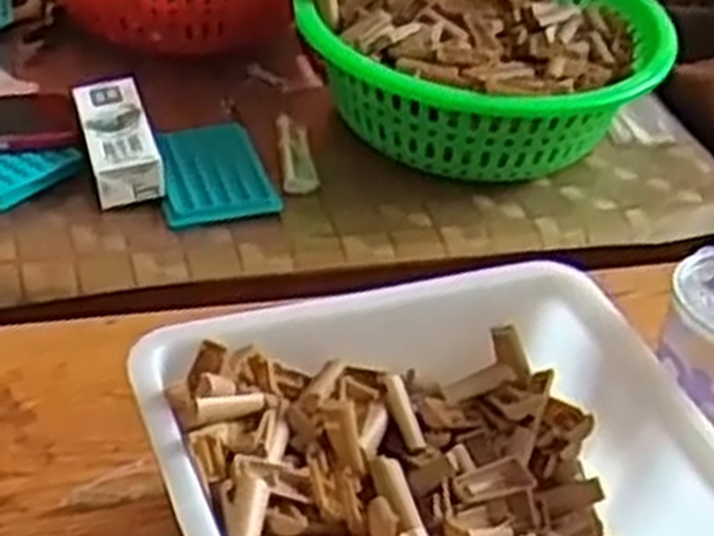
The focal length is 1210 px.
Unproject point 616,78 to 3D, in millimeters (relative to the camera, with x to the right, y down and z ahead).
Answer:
(216, -157, 1031)

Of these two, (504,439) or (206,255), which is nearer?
(504,439)

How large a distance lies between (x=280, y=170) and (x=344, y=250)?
0.354 ft

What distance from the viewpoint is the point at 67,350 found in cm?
79.7

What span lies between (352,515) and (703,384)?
213 mm

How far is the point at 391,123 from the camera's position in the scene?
100.4 centimetres

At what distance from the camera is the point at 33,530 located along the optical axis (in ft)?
2.241

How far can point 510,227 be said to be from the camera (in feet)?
3.293

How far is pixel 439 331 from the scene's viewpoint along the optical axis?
755 millimetres

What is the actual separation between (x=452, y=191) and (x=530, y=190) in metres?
0.069

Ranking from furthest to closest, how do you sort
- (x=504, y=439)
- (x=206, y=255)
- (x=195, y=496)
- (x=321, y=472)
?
(x=206, y=255), (x=504, y=439), (x=321, y=472), (x=195, y=496)

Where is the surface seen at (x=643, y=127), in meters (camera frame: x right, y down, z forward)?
(0.262, -0.128, 1.129)

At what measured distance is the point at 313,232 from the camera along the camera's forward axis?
978 millimetres

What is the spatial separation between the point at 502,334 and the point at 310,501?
18.4 centimetres

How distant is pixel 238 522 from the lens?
0.580 metres

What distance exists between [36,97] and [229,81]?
0.589ft

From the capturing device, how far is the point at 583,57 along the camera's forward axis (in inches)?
40.77

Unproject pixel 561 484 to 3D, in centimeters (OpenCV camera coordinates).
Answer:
(11.9, 12.7, 70.7)

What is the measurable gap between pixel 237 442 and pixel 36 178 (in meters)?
0.438

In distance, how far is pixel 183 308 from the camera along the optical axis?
36.28 inches

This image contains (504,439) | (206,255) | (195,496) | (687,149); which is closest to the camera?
(195,496)

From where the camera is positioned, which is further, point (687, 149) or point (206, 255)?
point (687, 149)
